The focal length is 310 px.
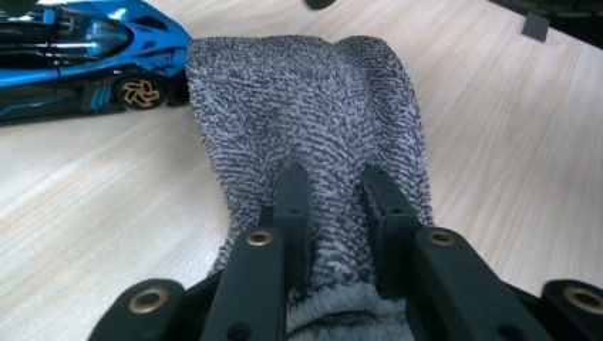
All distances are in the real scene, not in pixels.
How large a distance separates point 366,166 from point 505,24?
0.27 m

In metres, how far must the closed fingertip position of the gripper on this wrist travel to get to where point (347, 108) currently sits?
0.03

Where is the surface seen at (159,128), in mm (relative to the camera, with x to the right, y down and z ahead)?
(-72, -22, 157)

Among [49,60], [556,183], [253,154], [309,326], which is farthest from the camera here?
[556,183]

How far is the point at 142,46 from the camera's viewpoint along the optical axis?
0.518ft

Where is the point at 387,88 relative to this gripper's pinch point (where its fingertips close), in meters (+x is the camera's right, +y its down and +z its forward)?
(0.026, -0.042, 0.015)

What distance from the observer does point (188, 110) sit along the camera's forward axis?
0.17 meters

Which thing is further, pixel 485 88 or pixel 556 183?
pixel 485 88

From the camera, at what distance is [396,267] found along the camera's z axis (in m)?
0.08

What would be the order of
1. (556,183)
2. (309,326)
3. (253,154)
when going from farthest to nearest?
(556,183) > (253,154) > (309,326)

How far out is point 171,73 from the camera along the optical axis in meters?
0.15

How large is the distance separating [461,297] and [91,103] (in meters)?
0.17

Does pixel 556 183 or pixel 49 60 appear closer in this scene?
pixel 49 60

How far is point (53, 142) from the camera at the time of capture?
144mm

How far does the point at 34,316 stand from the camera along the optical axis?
10.5 centimetres

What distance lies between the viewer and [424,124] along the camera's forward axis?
0.19 meters

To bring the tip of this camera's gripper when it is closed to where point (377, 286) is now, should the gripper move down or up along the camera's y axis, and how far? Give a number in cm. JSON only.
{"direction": "down", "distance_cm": 2.3}

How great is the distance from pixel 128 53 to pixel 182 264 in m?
0.11

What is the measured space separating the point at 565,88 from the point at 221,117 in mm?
261

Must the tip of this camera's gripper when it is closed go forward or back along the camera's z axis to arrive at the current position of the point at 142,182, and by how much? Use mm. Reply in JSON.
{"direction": "forward", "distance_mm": 25}

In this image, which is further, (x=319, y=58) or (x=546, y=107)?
(x=546, y=107)

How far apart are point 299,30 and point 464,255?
204 mm

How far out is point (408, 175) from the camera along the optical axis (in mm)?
106

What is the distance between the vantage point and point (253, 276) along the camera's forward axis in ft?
0.20

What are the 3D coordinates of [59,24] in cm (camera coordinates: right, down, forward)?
(-11.3, -6.8, 14.3)

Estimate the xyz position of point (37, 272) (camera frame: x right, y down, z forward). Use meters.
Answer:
(-0.097, 0.037, 0.112)

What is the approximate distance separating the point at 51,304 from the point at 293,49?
0.446ft
